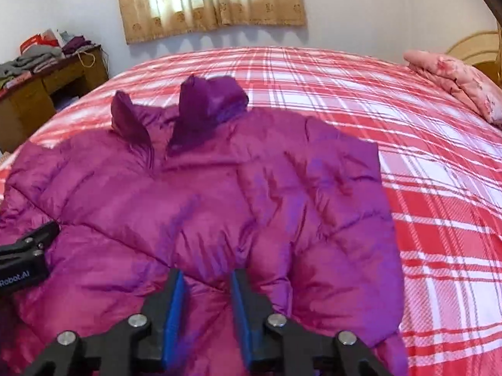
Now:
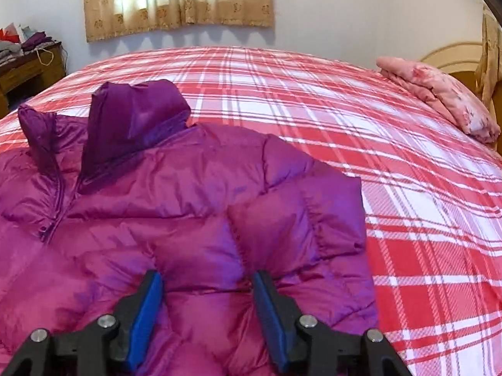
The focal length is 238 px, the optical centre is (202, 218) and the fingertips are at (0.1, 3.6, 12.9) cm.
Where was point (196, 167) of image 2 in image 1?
[259, 133]
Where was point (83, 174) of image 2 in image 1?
[172, 142]
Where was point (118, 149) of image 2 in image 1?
[199, 124]
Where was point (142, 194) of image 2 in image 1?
[222, 152]
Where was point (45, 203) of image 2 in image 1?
[140, 164]
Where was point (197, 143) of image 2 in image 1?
[257, 119]
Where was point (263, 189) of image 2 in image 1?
[307, 148]
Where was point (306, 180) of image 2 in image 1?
[337, 141]
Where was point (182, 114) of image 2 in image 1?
[242, 101]
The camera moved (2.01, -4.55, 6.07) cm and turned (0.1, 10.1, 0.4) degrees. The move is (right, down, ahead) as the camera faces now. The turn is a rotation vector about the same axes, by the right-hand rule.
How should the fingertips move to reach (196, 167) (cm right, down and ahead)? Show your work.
In image 1: (259, 133)
Lens distortion: too large to triangulate
Depth ≈ 16.1 cm
Right of the camera = (x - centre x) * depth / focal length = (196 - 202) * 16.1 / 238 = -0.4 cm
Down from the camera = (y - centre y) * depth / focal length = (167 - 218) * 16.1 / 238 = -3.5 cm
From the fingertips = (right, down, depth) - fingertips = (-0.4, -3.5, 16.1) - (0.1, 3.6, 12.9) = (-0.5, -7.1, 3.2) cm
Would closing now pinch that exact spot? no
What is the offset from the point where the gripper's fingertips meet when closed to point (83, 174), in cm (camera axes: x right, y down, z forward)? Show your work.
In image 1: (172, 142)
Lens distortion: too large to triangulate
Depth ≈ 16.7 cm
Right of the camera ≈ -9.2 cm
Down from the camera ≈ -3.4 cm
From the fingertips = (right, down, depth) - fingertips = (-9.2, -3.4, 16.7) - (0.1, 3.6, 12.9) = (-9.3, -7.0, 3.8) cm
Would closing now pinch that exact spot? no
